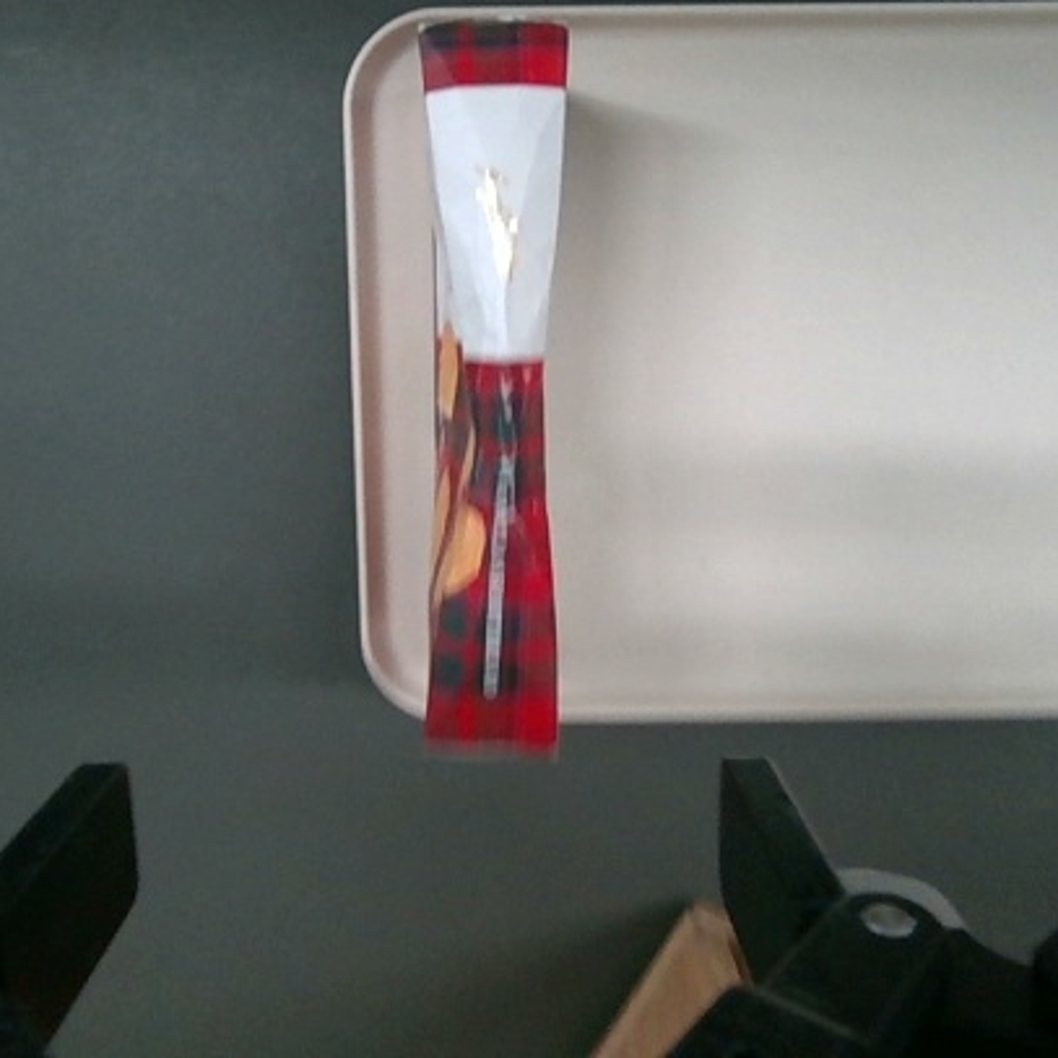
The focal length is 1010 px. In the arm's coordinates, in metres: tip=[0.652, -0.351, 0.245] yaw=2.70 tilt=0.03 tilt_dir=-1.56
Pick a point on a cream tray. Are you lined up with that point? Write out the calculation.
Cream tray: pixel (900, 331)
Going straight down, the gripper lands at: (454, 568)
Error right in the image ≈ 0.162 m
Error up in the image ≈ 0.064 m
Image right, in the arm's axes = (cos(yaw), sin(yaw)) = (cos(2.70), sin(2.70)) = (-0.904, 0.427)
Image up, in the arm's axes = (-sin(yaw), cos(yaw)) = (-0.427, -0.904)
Move = error right × image right + error up × image up = 0.162 × (-0.904, 0.427) + 0.064 × (-0.427, -0.904) = (-0.174, 0.011) m
Goal = tip + move = (0.652, -0.351) + (-0.174, 0.011) = (0.478, -0.340) m
Length of the move = √((-0.174)² + 0.011²) = 0.174 m
Lined up (within 0.02 m)? 0.174 ≥ 0.02, so no
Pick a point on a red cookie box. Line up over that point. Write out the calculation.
Red cookie box: pixel (492, 386)
Going straight down, the gripper lands at: (454, 568)
Error right in the image ≈ 0.011 m
Error up in the image ≈ 0.053 m
Image right, in the arm's axes = (cos(yaw), sin(yaw)) = (cos(2.70), sin(2.70)) = (-0.904, 0.427)
Image up, in the arm's axes = (-sin(yaw), cos(yaw)) = (-0.427, -0.904)
Move = error right × image right + error up × image up = 0.011 × (-0.904, 0.427) + 0.053 × (-0.427, -0.904) = (-0.033, -0.043) m
Goal = tip + move = (0.652, -0.351) + (-0.033, -0.043) = (0.619, -0.394) m
Length of the move = √((-0.033)² + (-0.043)²) = 0.054 m
Lined up already (within 0.02 m)? 0.054 ≥ 0.02, so no
